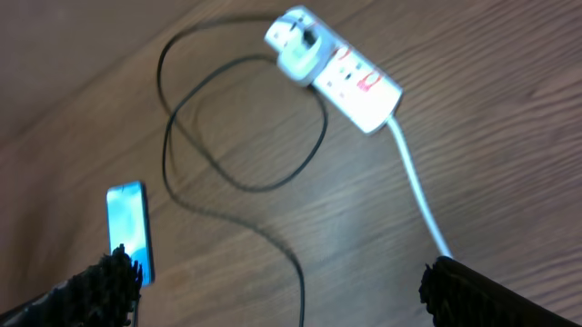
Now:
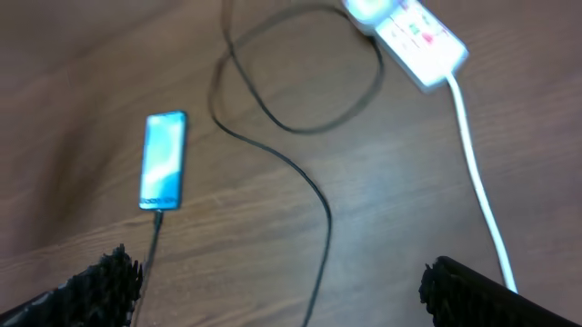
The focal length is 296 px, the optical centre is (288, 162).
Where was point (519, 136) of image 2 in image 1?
[461, 168]
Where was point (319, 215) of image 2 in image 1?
[290, 272]
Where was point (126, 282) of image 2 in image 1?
on the gripper
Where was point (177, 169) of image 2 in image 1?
[145, 242]
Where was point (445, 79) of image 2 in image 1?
[385, 124]
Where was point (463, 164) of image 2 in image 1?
[415, 203]
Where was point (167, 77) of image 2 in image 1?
[117, 147]
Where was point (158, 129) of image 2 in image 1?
[117, 204]
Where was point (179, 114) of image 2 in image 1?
[137, 185]
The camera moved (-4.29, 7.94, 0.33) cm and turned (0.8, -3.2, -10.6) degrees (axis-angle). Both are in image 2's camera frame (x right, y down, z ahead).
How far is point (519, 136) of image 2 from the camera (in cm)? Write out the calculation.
Same point in image 1: (461, 168)
Lens distortion: small
Corrected for the turn = (461, 168) rotated by (-0.8, 3.2, 10.6) degrees = (479, 207)
Disparity in y = 207 - 136 = 71 px
Pixels from centre = 207 - 162 = 45 px
Depth = (focal length × move down - pixels from centre × move ahead) / disparity = (296 × 7.94 - 45 × 0.33) / 71 = (2350.24 - 14.85) / 71 = 2335.39 / 71 = 32.9 cm
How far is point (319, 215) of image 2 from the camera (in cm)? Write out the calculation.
Same point in image 1: (290, 272)
Lens distortion: small
Corrected for the turn = (290, 272) rotated by (-0.8, 3.2, 10.6) degrees = (286, 277)
Disparity in y = 277 - 215 = 62 px
Pixels from centre = 277 - 162 = 115 px
Depth = (focal length × move down - pixels from centre × move ahead) / disparity = (296 × 7.94 - 115 × 0.33) / 62 = (2350.24 - 37.95) / 62 = 2312.29 / 62 = 37.3 cm
